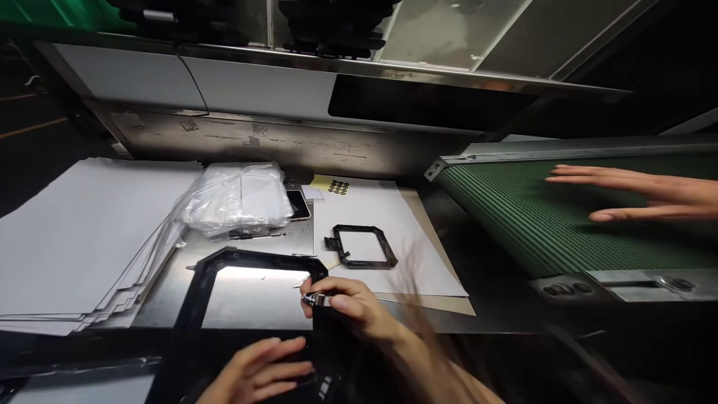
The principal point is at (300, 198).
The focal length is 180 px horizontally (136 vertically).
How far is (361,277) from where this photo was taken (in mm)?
378

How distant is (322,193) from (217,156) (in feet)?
1.34

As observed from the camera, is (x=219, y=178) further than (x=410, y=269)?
Yes

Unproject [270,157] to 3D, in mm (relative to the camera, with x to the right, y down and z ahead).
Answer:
(-102, -185, 608)

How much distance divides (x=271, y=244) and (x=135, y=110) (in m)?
0.59

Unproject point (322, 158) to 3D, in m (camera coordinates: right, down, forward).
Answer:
(0.076, -0.180, 0.613)

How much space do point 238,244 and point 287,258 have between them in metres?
0.29

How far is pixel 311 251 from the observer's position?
0.43m

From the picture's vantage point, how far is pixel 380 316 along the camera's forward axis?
174 mm

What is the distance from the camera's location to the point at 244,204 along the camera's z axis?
0.44m

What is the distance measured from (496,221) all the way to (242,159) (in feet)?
2.23

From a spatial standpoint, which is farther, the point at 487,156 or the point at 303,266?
the point at 487,156

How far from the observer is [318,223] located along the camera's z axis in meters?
0.50

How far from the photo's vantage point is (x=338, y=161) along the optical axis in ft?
2.03

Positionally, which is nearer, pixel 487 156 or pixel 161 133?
pixel 487 156

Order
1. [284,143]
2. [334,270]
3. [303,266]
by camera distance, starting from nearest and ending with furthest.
[303,266] → [334,270] → [284,143]

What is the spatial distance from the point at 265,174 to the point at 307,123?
0.747 feet

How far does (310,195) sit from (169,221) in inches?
15.55

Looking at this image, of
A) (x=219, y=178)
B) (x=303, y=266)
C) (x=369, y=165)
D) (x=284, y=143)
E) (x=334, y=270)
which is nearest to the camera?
(x=303, y=266)

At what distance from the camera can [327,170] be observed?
663 millimetres

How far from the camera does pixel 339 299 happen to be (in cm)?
16.0

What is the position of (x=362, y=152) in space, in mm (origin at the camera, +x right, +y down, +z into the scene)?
(209, -200, 591)

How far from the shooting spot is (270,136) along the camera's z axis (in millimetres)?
540
